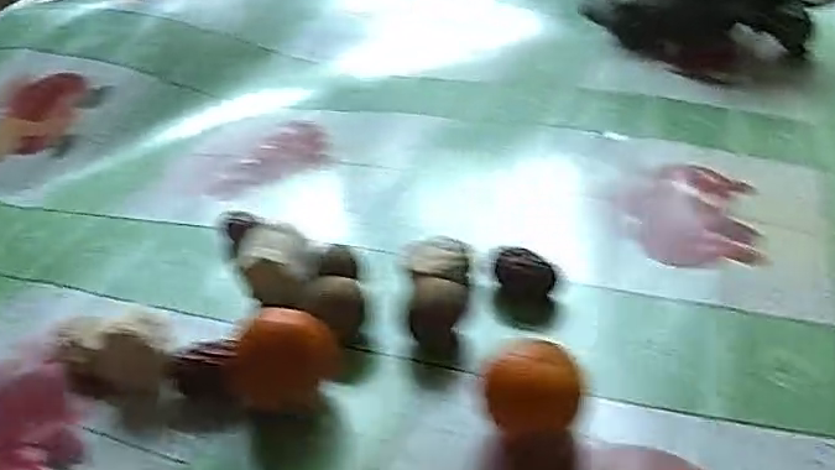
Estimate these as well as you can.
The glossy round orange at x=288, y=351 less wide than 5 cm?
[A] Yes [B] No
A
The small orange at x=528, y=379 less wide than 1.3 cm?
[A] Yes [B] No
B
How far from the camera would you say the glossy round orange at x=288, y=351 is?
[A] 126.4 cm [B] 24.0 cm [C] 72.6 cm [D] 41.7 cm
B
